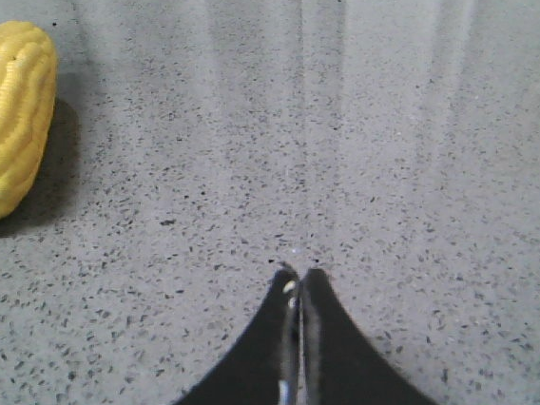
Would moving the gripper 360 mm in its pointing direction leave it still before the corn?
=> no
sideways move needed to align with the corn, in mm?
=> left by 137
